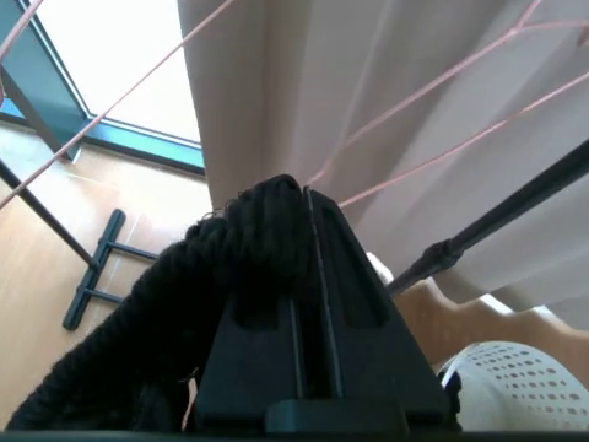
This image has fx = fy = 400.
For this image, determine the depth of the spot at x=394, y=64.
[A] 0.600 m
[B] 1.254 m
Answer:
A
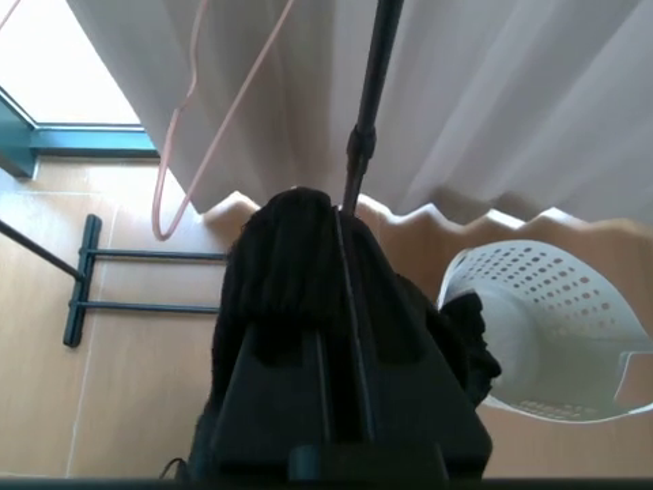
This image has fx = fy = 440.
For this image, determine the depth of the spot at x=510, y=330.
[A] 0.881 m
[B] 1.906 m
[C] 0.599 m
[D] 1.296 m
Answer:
D
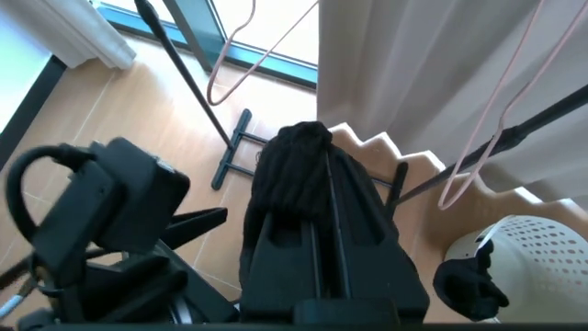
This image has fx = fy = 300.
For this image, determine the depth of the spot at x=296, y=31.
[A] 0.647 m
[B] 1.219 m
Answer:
B
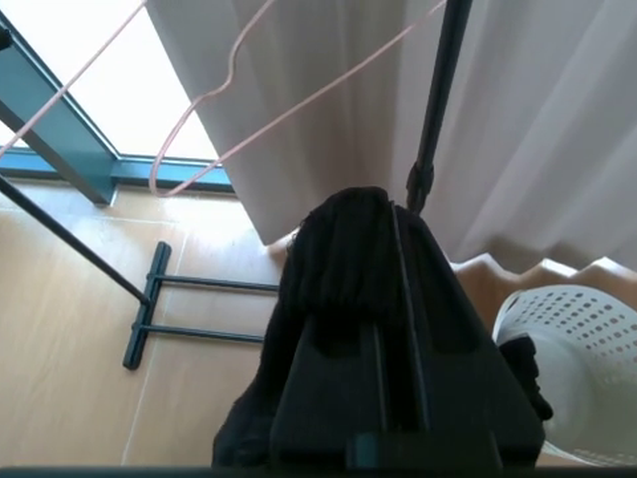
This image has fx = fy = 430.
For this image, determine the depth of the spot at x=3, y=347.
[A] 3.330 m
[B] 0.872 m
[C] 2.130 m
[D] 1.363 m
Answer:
D
